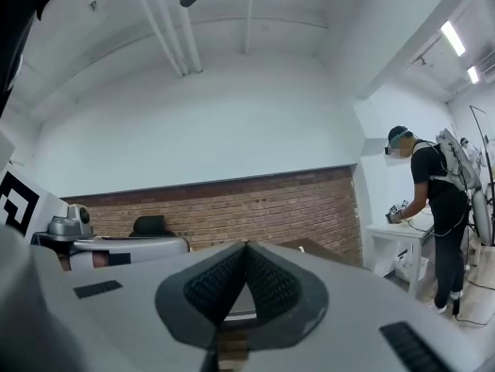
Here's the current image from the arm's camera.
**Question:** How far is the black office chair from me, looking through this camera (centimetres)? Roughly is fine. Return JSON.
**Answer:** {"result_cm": 109}

